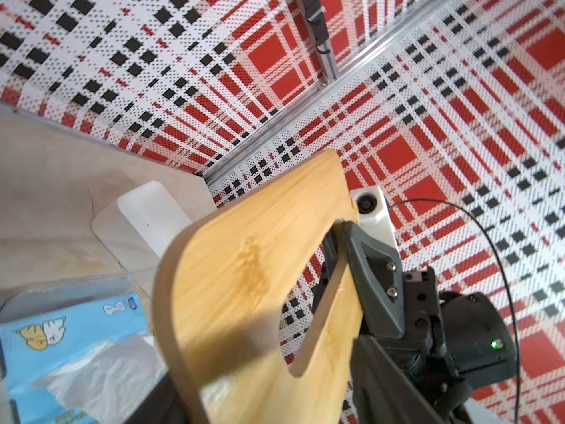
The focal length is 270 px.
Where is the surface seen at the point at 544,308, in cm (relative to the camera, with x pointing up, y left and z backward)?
(-18.3, -53.4, -55.8)

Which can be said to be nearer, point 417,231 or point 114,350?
point 114,350

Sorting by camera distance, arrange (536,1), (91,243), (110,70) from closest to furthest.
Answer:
(91,243), (110,70), (536,1)

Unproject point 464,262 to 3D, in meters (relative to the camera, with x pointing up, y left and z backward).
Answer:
(-0.105, -0.410, -0.614)

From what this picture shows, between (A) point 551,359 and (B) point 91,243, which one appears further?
(A) point 551,359

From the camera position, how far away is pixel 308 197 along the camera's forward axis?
136 millimetres

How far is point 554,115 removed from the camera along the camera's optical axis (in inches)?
22.59

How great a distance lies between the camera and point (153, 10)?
0.404 metres

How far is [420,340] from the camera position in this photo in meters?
0.195

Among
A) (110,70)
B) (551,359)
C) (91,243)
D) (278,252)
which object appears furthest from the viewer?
(551,359)

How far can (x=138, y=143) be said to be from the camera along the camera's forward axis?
1.995ft

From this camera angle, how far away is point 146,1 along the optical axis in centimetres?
39.0

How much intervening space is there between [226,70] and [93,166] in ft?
1.023

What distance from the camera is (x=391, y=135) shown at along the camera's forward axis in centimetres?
68.9

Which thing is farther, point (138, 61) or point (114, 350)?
point (138, 61)

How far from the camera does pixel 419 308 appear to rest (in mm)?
216

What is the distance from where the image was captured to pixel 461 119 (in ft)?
2.087

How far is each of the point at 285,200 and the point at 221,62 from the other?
1.733ft

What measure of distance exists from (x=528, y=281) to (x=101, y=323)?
757mm

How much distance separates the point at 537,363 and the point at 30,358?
810mm

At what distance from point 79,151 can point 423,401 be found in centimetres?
55.6

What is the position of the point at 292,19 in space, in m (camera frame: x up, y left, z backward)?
(0.362, -0.020, -0.528)

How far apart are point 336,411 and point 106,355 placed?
238 mm
